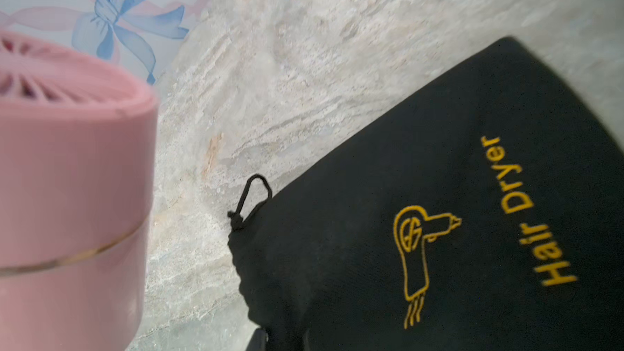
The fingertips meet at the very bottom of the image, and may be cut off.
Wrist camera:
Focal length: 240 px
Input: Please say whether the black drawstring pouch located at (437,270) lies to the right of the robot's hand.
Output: yes
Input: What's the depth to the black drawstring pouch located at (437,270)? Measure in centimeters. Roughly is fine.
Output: around 14 centimeters
